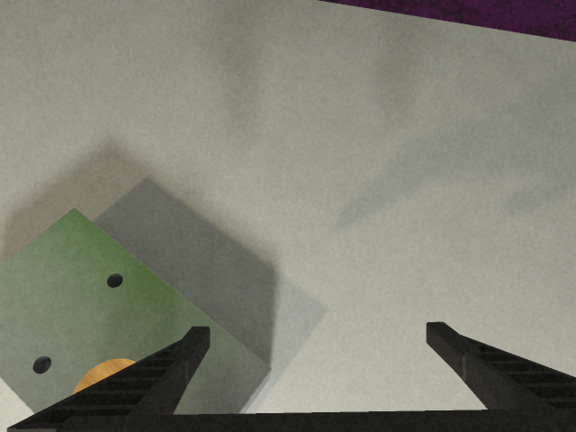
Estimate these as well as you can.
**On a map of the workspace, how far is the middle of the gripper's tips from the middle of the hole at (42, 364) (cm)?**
13.2

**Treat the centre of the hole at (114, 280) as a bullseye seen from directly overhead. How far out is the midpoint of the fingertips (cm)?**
11.4

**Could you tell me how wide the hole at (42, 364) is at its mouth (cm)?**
0.9

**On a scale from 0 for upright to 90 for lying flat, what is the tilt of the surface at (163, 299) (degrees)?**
90

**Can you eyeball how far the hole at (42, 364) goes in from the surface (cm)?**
0.9

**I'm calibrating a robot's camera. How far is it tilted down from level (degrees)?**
59

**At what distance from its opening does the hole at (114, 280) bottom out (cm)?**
1.4

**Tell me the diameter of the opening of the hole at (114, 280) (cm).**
0.9

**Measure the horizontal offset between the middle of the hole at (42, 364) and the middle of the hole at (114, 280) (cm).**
5.2

